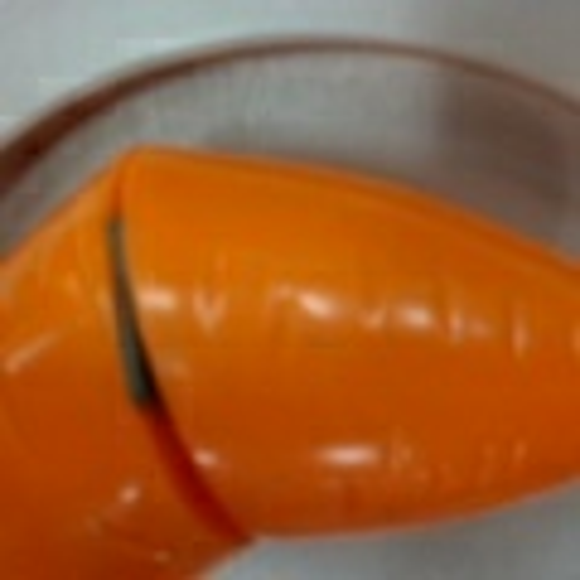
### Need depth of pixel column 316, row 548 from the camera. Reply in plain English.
I'd say 10.1 cm.

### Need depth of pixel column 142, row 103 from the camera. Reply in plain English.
I'd say 8.1 cm.

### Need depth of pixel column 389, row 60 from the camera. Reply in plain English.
I'd say 7.9 cm.

